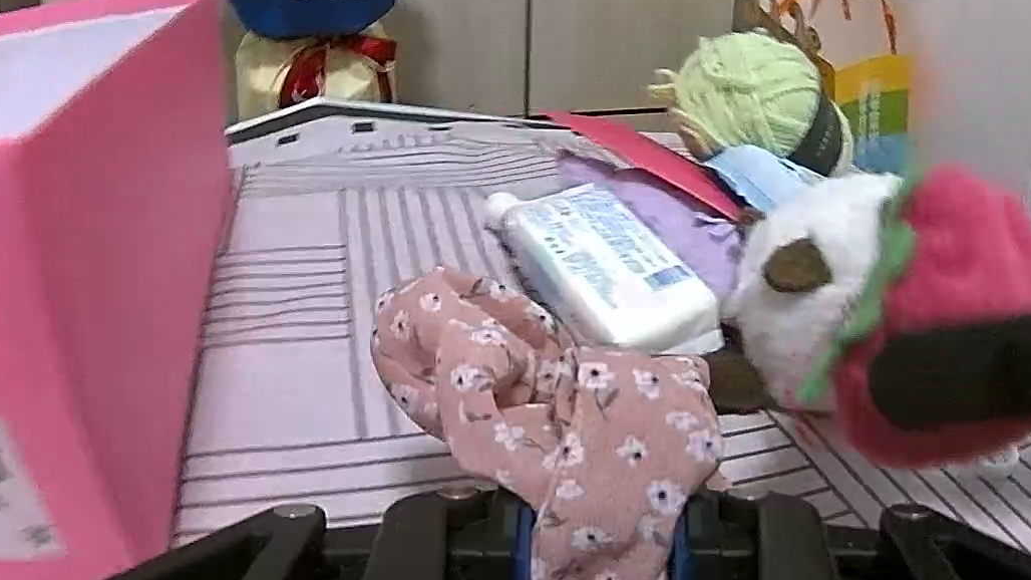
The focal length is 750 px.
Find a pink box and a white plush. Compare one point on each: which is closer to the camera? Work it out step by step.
Pink box: pixel (4, 198), depth ≈ 9.5 cm
White plush: pixel (784, 333), depth ≈ 22.0 cm
Depths: 9.5 < 22.0
Closer: pink box
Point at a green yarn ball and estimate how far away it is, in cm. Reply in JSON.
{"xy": [745, 89], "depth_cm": 33.6}
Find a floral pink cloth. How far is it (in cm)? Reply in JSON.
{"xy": [606, 443], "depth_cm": 11.8}
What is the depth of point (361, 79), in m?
0.797
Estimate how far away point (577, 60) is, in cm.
110.6
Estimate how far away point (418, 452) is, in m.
0.209
